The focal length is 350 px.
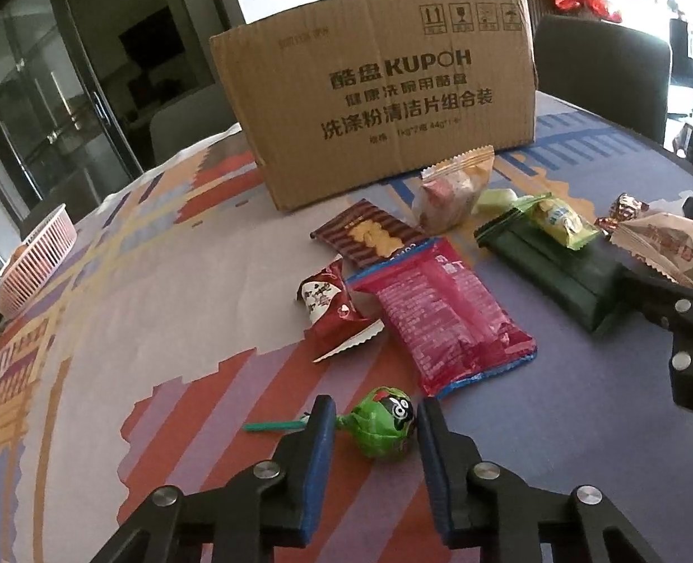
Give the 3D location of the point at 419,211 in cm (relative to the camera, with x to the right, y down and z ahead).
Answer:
(4.1, -4.1, 19.2)

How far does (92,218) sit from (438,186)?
731 millimetres

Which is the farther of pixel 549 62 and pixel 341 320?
pixel 549 62

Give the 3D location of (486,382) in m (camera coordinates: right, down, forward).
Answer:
(0.056, 0.040, 0.126)

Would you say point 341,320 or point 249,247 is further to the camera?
point 249,247

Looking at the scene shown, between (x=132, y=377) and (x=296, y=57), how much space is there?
231 mm

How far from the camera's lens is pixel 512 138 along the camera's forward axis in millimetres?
249

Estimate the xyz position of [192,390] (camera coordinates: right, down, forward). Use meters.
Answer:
(-0.085, 0.057, 0.168)

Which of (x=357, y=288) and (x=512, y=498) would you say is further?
(x=357, y=288)

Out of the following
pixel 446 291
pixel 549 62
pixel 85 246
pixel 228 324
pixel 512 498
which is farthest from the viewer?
pixel 549 62

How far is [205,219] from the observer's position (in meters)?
0.317

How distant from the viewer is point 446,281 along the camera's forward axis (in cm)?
14.8

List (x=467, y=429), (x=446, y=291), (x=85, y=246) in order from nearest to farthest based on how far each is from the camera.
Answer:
1. (x=467, y=429)
2. (x=446, y=291)
3. (x=85, y=246)

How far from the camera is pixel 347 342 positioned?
0.147 m

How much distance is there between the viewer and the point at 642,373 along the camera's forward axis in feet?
0.334

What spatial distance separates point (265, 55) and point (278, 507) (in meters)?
0.232

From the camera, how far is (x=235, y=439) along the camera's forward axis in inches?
5.50

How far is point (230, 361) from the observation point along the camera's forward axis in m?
0.175

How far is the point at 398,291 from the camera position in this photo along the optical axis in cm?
15.0

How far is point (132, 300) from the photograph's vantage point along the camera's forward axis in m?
0.258

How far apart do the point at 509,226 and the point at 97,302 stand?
366 mm

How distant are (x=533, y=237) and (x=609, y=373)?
0.080 m

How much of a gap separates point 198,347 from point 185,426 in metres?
0.051
